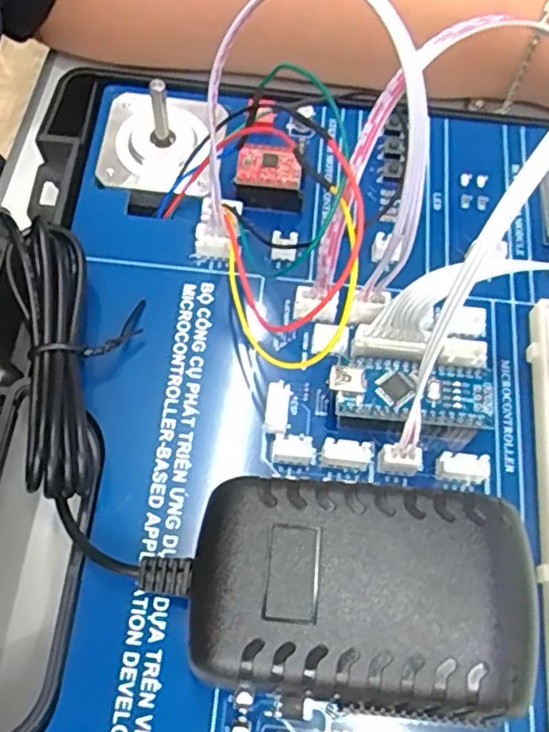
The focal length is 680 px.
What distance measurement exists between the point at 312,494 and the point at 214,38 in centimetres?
19.6

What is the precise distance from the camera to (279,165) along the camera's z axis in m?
0.23

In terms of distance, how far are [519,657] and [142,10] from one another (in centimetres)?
26.0

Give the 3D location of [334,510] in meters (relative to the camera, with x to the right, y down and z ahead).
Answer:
(0.014, 0.033, 0.153)

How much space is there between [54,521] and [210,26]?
7.63 inches

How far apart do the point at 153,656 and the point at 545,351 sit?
141 mm

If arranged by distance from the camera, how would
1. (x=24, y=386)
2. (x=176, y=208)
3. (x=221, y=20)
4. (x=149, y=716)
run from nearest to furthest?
(x=149, y=716), (x=24, y=386), (x=176, y=208), (x=221, y=20)

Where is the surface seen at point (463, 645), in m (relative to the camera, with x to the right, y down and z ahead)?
(0.040, 0.059, 0.140)

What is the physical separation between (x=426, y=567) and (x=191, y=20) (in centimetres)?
22.4

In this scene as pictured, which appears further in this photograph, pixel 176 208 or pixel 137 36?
pixel 137 36

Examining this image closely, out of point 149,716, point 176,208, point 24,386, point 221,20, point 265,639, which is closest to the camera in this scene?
point 265,639

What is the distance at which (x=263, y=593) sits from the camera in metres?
0.14

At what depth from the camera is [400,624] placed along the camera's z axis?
14.0cm

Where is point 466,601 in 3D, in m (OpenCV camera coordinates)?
(0.042, 0.051, 0.144)

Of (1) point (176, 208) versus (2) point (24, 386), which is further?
(1) point (176, 208)

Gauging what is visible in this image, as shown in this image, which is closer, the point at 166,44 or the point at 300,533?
the point at 300,533

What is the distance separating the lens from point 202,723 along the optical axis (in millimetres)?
161

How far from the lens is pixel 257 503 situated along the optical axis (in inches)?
6.09

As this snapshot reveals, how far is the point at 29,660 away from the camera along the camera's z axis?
199 mm

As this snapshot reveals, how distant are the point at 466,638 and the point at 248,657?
47 mm

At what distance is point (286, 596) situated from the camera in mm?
143

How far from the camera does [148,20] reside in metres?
0.28

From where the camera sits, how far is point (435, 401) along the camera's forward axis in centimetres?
19.0
